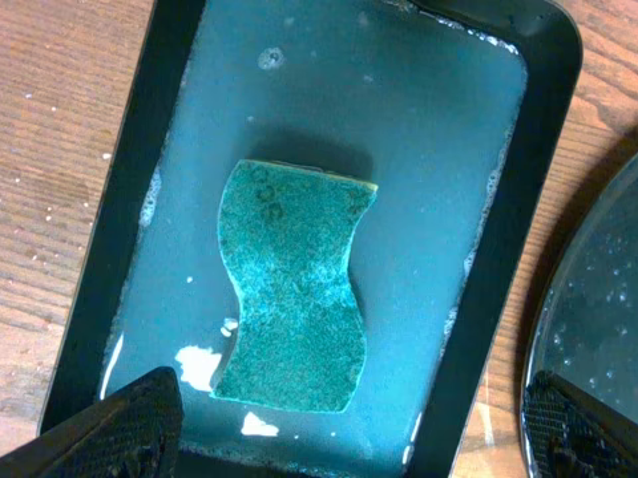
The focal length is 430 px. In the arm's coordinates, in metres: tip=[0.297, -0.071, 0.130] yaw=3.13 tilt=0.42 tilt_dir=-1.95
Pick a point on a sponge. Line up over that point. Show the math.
Sponge: pixel (295, 299)
Going straight down, the gripper lands at: (314, 296)
Offset right in the picture ≈ -0.009 m
Offset up in the picture ≈ -0.001 m
Picture right, in the arm's axes = (cos(yaw), sin(yaw)) = (cos(3.13), sin(3.13)) = (-1.000, 0.012)
Picture up, in the arm's axes = (-sin(yaw), cos(yaw)) = (-0.012, -1.000)
Move = offset right · picture right + offset up · picture up = -0.009 · (-1.000, 0.012) + (-0.001) · (-0.012, -1.000) = (0.009, 0.001) m
Target = tip + move = (0.297, -0.071) + (0.009, 0.001) = (0.306, -0.070) m
Distance to move = √(0.009² + 0.001²) = 0.009 m
Lined up before the move (within 0.02 m)? 0.009 < 0.02, so yes
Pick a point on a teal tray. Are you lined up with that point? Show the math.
Teal tray: pixel (459, 158)
Going straight down, the gripper lands at: (314, 296)
Offset right in the picture ≈ 0.080 m
Offset up in the picture ≈ 0.069 m
Picture right, in the arm's axes = (cos(yaw), sin(yaw)) = (cos(3.13), sin(3.13)) = (-1.000, 0.012)
Picture up, in the arm's axes = (-sin(yaw), cos(yaw)) = (-0.012, -1.000)
Move = offset right · picture right + offset up · picture up = 0.080 · (-1.000, 0.012) + 0.069 · (-0.012, -1.000) = (-0.081, -0.068) m
Target = tip + move = (0.297, -0.071) + (-0.081, -0.068) = (0.216, -0.139) m
Distance to move = √((-0.081)² + (-0.068)²) = 0.106 m
Lined up (within 0.02 m)? 0.106 ≥ 0.02, so no
